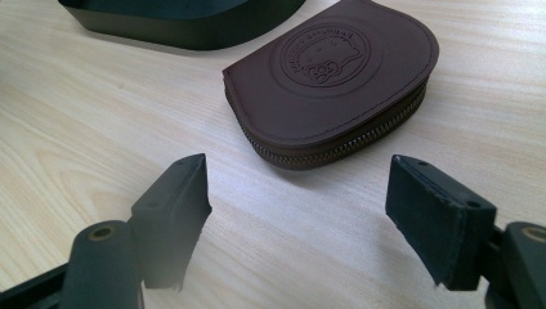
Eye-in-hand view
What is the direct line distance between the spot at pixel 218,13 and the pouch located at 331,80 (metres)?

0.105

Checking: how far is the pouch located at 331,80 from my camera right now (metres)?

0.140

What distance separates the spot at pixel 264,156 from the spot at pixel 363,186 (metres)?

0.052

How far back from the lens is the spot at pixel 218,13 (metres)?

0.193

